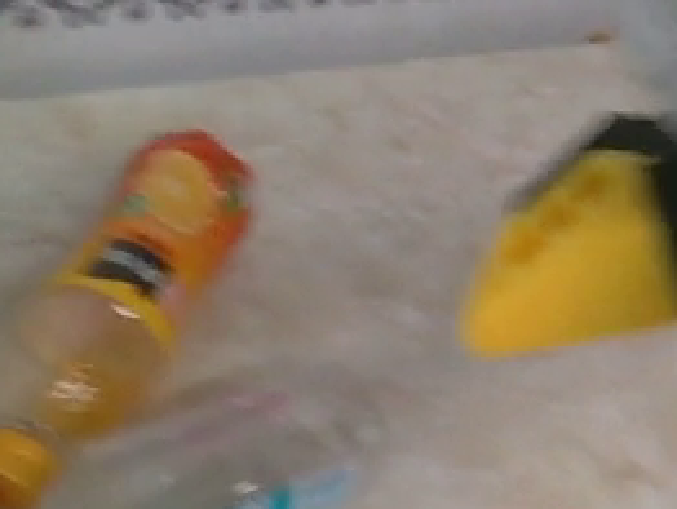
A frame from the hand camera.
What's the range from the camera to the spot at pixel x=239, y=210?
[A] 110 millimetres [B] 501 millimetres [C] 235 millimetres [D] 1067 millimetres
B
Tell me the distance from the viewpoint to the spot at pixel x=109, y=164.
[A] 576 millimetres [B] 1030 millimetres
A
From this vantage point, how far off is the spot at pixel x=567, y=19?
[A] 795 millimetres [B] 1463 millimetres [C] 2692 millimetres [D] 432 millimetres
A
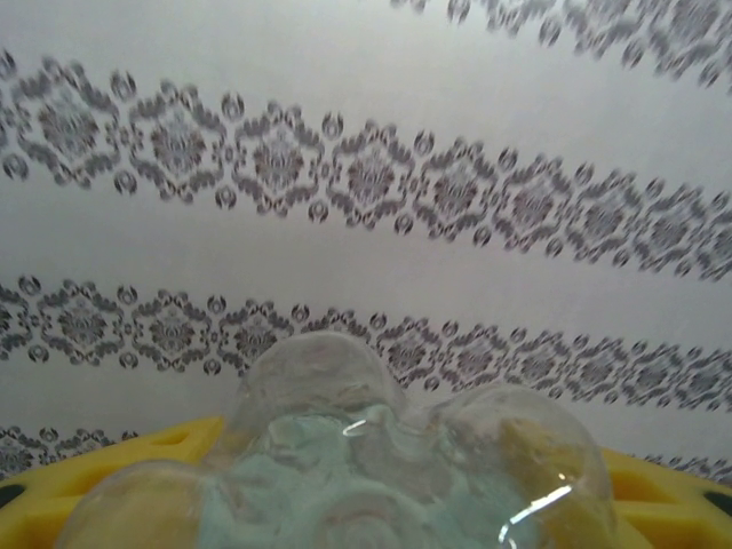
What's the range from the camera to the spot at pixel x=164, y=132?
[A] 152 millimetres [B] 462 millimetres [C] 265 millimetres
C
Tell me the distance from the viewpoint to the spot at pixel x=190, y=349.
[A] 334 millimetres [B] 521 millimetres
A
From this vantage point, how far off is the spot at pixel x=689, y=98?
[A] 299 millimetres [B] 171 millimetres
A
